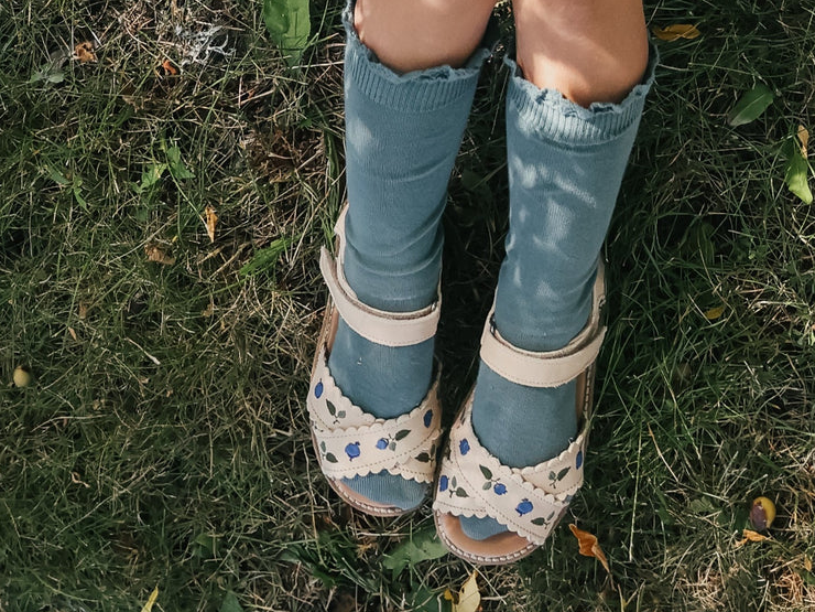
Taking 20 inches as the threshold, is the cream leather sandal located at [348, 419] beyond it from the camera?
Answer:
yep
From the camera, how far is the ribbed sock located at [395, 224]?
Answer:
32.3 inches
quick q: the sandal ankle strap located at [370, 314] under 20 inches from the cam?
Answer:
nope
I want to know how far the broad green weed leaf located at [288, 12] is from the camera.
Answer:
37.0 inches
